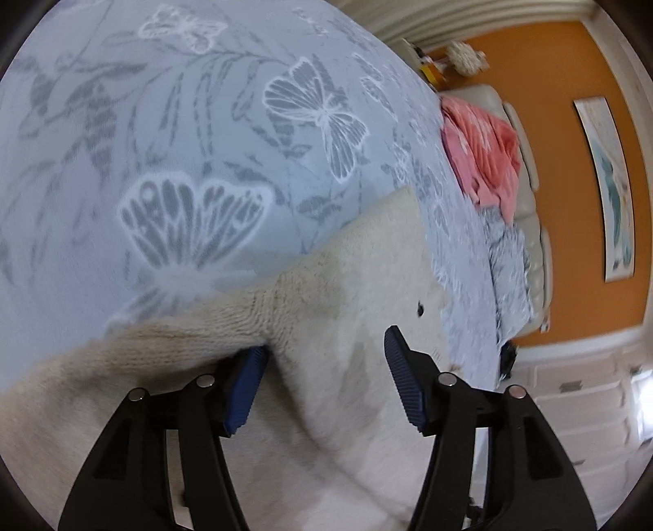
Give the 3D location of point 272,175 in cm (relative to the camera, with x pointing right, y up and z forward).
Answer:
(-3.2, 5.6, 14.5)

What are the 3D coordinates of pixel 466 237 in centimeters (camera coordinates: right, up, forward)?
(41.2, 8.2, 64.9)

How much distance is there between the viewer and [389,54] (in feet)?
1.62

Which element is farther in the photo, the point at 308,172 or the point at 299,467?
the point at 308,172

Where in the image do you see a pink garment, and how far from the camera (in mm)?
(482, 159), 943 mm

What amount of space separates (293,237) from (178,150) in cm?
8.5

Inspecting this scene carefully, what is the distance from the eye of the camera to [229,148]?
12.4 centimetres

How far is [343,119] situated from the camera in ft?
0.73

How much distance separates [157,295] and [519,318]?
5.651ft

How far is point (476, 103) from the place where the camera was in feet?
3.65

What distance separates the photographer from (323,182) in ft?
0.59

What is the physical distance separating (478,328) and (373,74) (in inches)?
28.24

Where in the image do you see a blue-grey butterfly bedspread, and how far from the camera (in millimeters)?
(163, 123), 94 millimeters

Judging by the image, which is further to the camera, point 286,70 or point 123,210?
point 286,70

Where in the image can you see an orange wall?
(571, 123)

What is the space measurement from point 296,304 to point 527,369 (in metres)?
2.68

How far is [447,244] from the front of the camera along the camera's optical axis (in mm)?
439

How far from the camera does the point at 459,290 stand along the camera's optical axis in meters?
0.47

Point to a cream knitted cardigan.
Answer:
[367, 294]

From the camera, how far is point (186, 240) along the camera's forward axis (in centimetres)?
10.2
